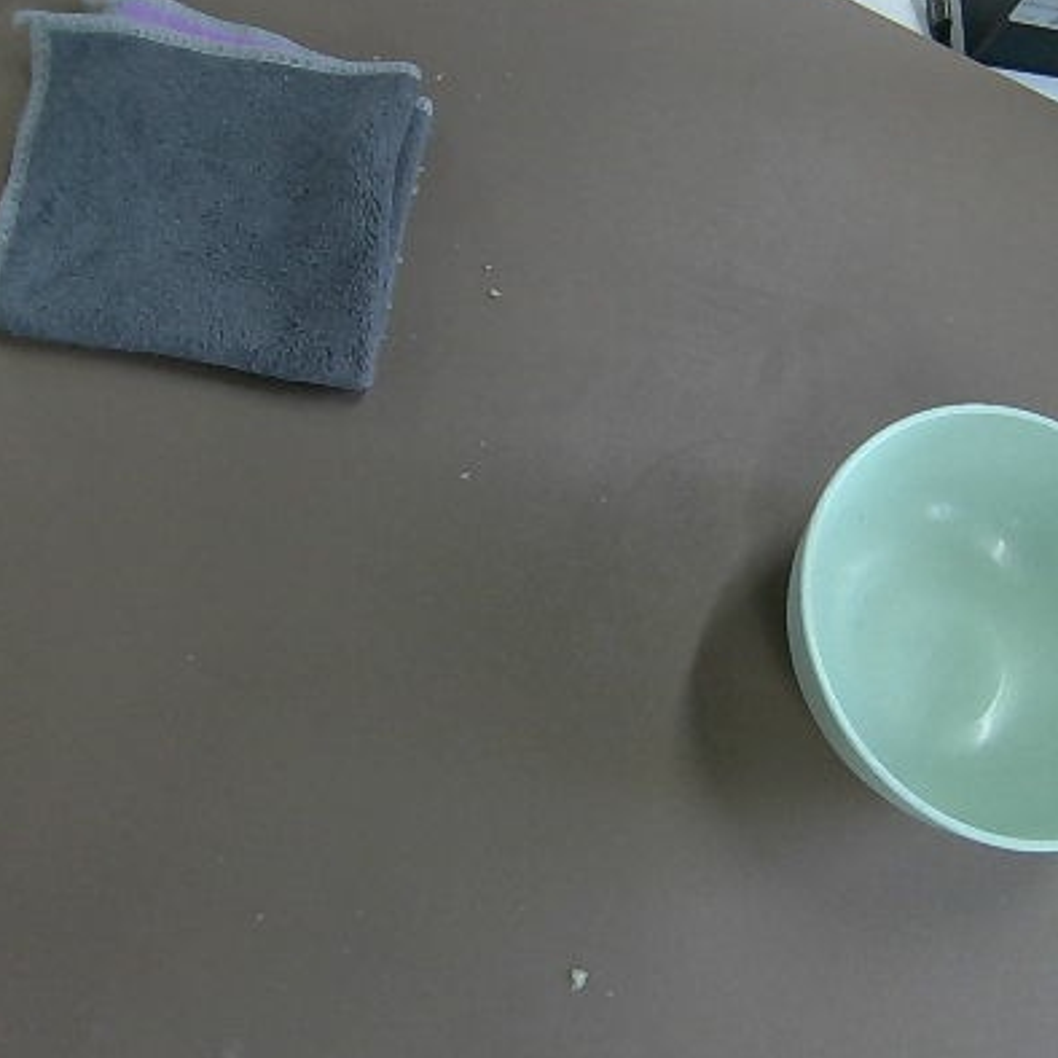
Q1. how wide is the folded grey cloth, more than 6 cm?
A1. Yes.

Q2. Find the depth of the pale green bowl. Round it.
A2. That's 41 cm.

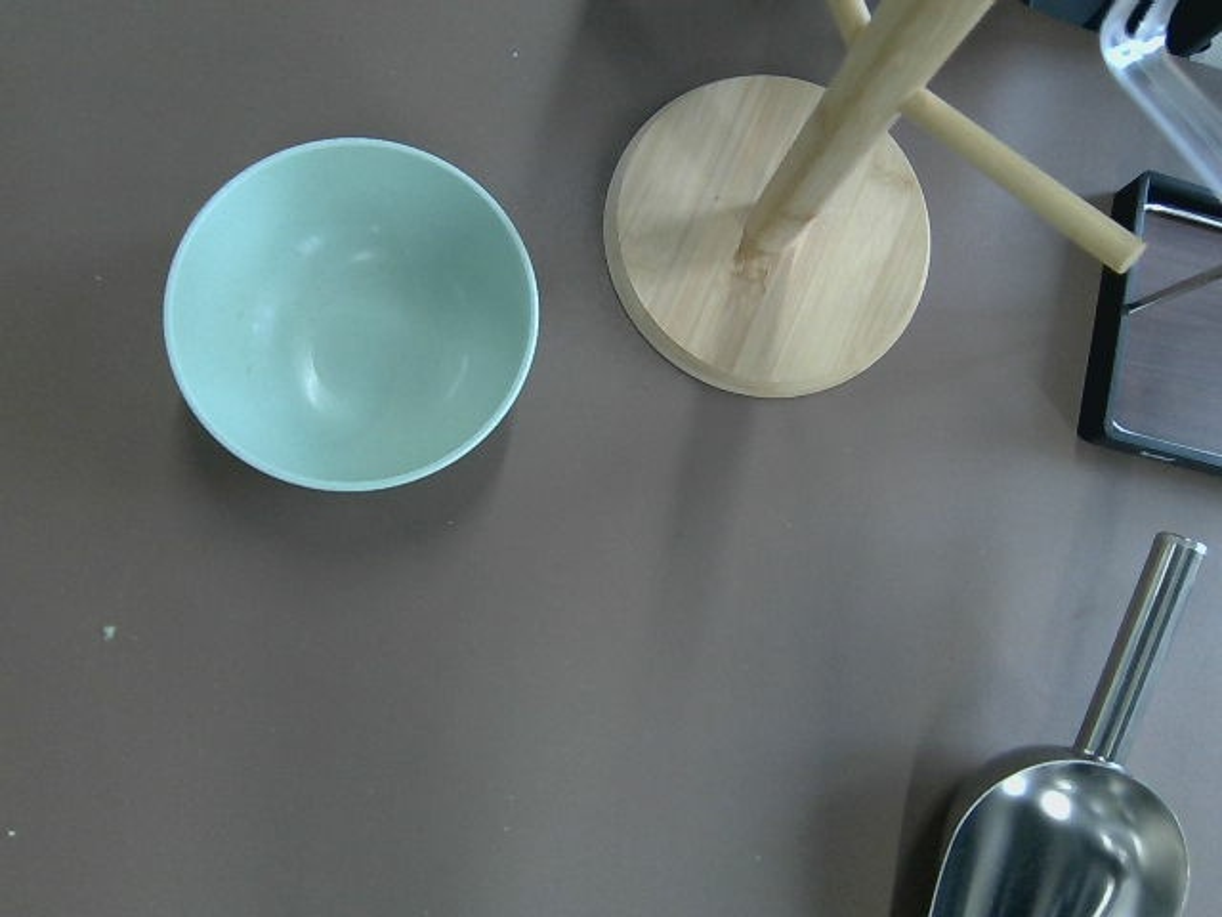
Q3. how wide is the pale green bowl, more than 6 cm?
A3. Yes.

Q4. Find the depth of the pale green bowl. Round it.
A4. That's 37 cm.

